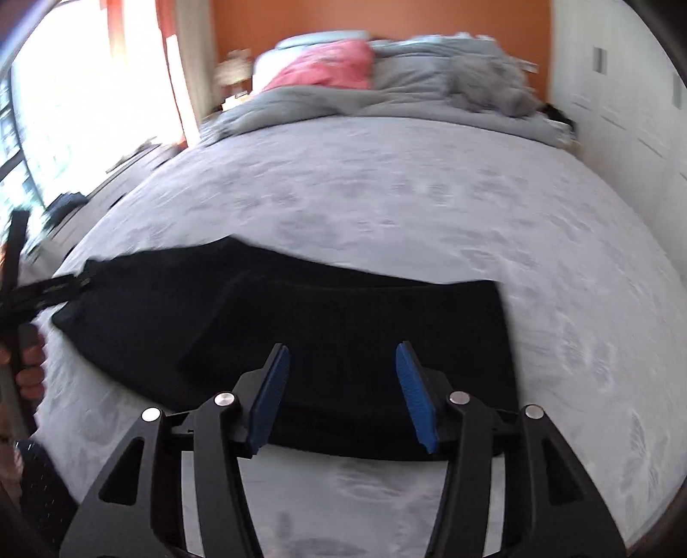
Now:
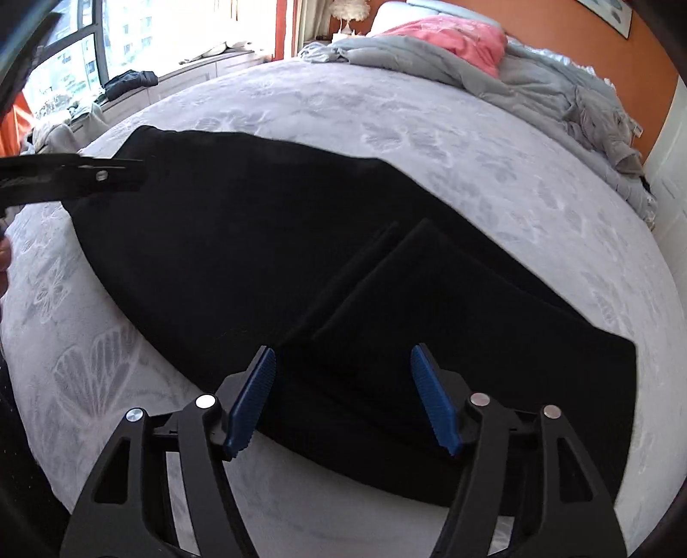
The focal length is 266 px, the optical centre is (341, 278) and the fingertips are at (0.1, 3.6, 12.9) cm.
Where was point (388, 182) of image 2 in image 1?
[233, 253]
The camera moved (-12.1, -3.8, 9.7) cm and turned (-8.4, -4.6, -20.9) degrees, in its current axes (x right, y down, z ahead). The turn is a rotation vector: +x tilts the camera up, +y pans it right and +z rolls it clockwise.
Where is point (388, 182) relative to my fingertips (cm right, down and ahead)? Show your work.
In image 1: (233, 253)
Lens distortion: too large to triangulate
Estimated depth ≈ 21.9 cm
Right of the camera ≈ 4.1 cm
Down from the camera ≈ -8.4 cm
From the fingertips = (right, down, depth) - fingertips = (4.1, -8.4, 21.9) - (0.1, 3.6, 12.9) = (4.0, -12.0, 9.0) cm
Between the fingers? no
